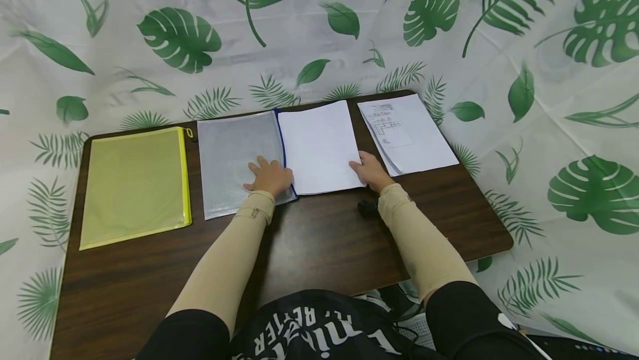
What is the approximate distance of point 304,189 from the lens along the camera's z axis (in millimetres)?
603

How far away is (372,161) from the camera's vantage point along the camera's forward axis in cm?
60.2

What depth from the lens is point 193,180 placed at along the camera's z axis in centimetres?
61.3

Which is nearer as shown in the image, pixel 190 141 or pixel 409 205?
pixel 409 205

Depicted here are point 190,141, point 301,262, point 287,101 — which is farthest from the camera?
point 287,101

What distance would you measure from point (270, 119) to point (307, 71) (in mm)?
180

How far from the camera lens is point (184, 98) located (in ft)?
2.066

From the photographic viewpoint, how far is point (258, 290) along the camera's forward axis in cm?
51.3

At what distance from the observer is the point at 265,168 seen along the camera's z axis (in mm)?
593

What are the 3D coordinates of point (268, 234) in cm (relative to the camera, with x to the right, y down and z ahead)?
(-11.6, 14.2, 57.2)

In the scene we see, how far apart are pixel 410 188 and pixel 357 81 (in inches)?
15.61

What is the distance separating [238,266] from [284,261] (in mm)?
180

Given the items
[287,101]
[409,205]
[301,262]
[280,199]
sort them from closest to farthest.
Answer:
[409,205], [301,262], [280,199], [287,101]

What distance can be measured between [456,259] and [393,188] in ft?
0.616

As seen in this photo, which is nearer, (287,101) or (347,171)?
(347,171)

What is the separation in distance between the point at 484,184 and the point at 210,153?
0.753m

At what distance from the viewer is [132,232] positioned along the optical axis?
54.4cm

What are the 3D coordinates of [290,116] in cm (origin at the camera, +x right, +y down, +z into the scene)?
(-7.7, -21.4, 71.4)

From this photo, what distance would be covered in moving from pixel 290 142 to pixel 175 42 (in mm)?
347

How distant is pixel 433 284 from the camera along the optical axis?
38.1 centimetres

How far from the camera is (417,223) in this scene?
17.49 inches

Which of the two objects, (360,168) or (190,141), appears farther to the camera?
(190,141)

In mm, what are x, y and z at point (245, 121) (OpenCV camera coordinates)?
(-211, -197, 710)
